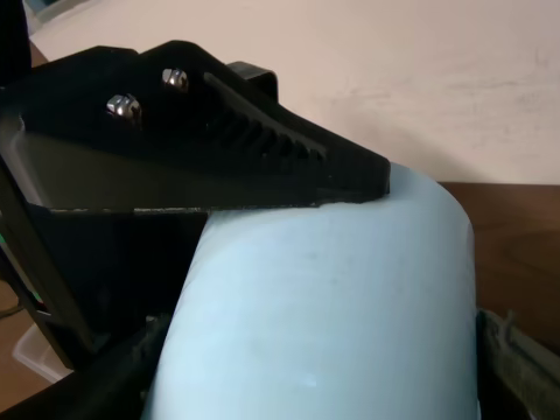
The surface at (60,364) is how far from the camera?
I'd estimate 18.7 inches.
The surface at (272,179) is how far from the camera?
I'd estimate 3.3 inches.
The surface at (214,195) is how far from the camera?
I'd estimate 3.3 inches.
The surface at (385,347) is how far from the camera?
I'd estimate 2.7 inches.
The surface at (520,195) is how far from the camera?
I'd estimate 17.2 inches.
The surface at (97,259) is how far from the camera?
I'd estimate 4.3 inches.
